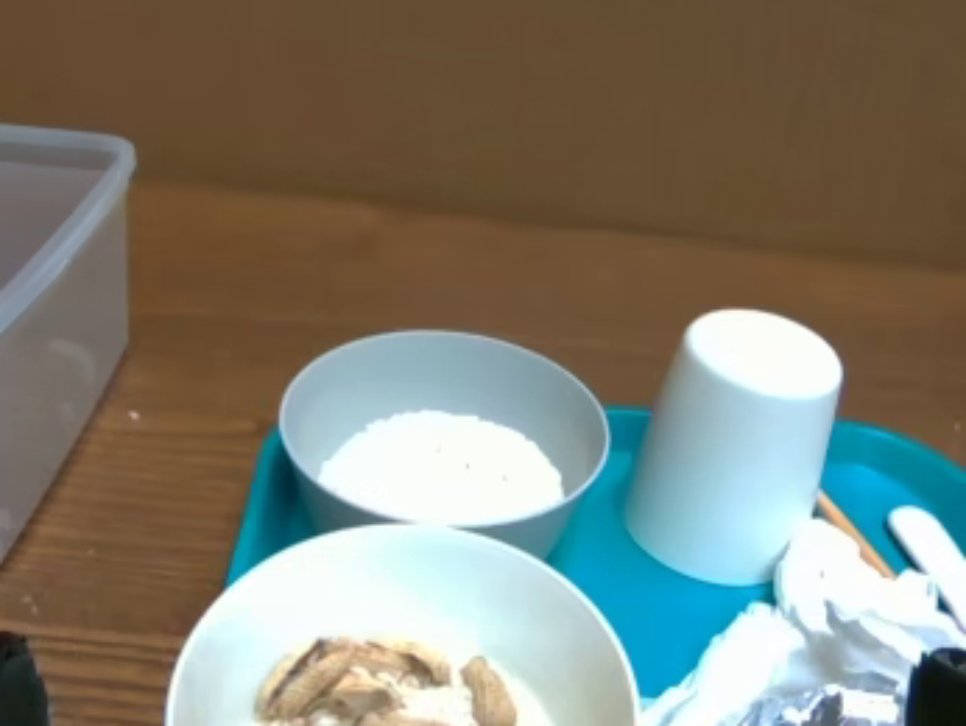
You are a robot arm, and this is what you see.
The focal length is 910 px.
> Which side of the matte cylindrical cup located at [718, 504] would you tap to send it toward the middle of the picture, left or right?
Right.
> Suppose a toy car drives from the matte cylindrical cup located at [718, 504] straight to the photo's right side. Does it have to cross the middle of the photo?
No.
